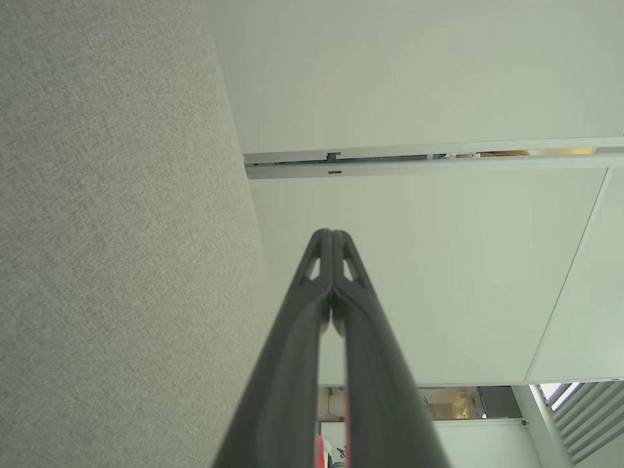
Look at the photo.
**Question:** Looking at this photo, is point (430,97) farther from the camera than point (613,223)? Answer yes or no.
**Answer:** no

**Question:** If I'm looking through this camera, how far away is point (580,104)?
**Answer:** Close to 24.7 inches.

**Question:** Is point (542,163) more distant from the camera than 65 inches? Answer yes or no.
**Answer:** no

